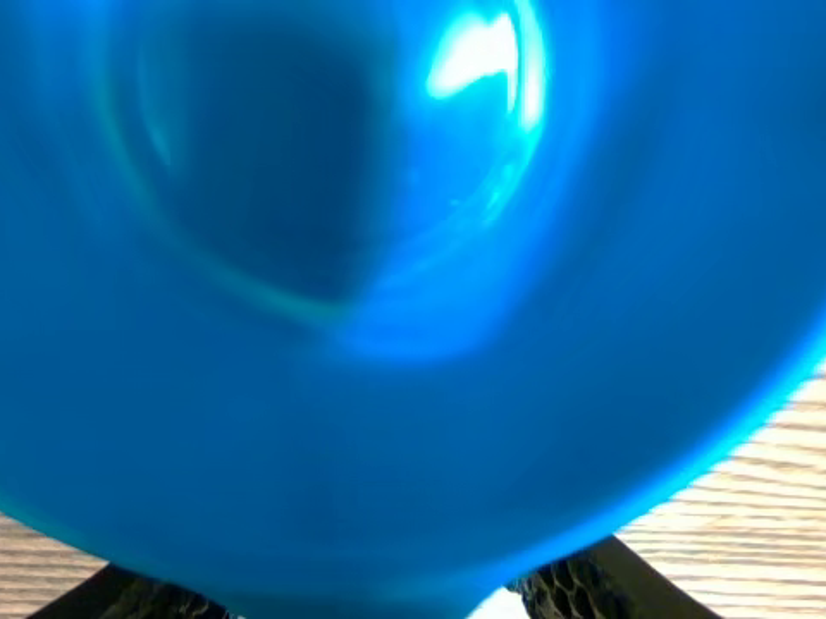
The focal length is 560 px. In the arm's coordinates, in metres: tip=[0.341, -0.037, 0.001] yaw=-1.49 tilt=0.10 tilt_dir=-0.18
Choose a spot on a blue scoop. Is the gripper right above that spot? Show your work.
Blue scoop: pixel (343, 282)
Going straight down, the gripper lands at: (386, 473)
Error right in the picture ≈ -0.007 m
Error up in the picture ≈ 0.038 m
Picture right, in the arm's axes = (cos(yaw), sin(yaw)) = (cos(-1.49), sin(-1.49)) = (0.081, -0.997)
Picture up, in the arm's axes = (-sin(yaw), cos(yaw)) = (0.997, 0.081)
Move = error right × picture right + error up × picture up = -0.007 × (0.081, -0.997) + 0.038 × (0.997, 0.081) = (0.037, 0.010) m
Goal = tip + move = (0.341, -0.037) + (0.037, 0.010) = (0.378, -0.027) m
Distance to move = √(0.037² + 0.010²) = 0.038 m
Lined up (within 0.02 m)? 0.038 ≥ 0.02, so no
